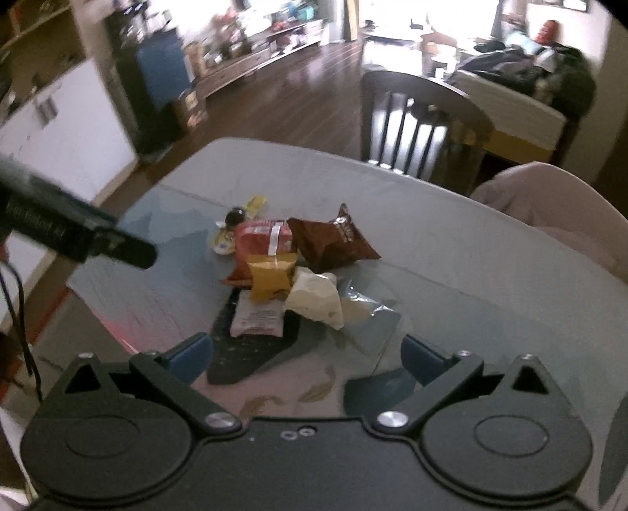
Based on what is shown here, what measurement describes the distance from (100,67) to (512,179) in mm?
2339

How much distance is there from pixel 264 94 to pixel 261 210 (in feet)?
8.208

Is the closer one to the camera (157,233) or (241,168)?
(157,233)

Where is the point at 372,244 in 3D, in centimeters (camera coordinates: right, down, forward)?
(8.5, -3.4, 39.0)

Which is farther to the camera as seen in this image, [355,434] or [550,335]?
[550,335]

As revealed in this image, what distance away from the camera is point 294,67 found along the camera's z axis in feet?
9.135

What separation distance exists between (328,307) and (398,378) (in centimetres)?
11.0

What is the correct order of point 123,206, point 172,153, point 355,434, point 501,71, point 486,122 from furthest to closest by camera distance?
point 172,153, point 123,206, point 501,71, point 486,122, point 355,434

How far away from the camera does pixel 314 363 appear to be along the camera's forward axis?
307mm

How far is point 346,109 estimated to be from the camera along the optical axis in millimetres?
2105

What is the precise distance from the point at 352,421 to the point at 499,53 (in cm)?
220.6

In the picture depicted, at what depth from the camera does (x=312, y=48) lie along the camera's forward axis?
3281 millimetres

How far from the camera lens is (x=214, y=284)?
0.372m

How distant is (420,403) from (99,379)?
8.6 centimetres

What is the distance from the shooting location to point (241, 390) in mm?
294

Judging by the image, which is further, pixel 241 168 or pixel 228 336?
pixel 241 168

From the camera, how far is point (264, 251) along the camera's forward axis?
35.8cm

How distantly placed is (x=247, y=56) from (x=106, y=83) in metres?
1.466

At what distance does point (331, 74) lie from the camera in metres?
2.621

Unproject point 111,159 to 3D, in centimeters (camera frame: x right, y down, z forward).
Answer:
(-137.7, -76.0, 157.2)

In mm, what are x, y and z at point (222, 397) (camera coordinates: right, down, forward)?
(-96, 141, 289)

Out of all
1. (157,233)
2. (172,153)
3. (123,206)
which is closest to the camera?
(157,233)

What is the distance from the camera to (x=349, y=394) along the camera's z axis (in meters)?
0.285
